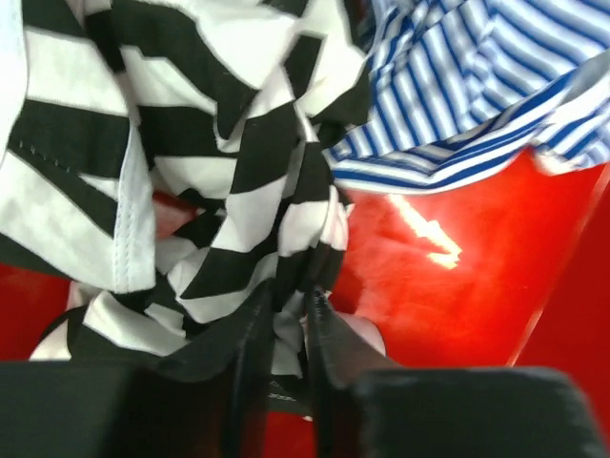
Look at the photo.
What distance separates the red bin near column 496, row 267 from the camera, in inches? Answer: around 8.3 in
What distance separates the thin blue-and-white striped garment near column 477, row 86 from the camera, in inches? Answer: around 6.5 in
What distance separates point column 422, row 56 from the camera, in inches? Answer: around 6.5 in
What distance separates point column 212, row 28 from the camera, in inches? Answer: around 3.9 in
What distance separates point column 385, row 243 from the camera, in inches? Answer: around 8.0 in
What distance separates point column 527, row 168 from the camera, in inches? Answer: around 7.7 in
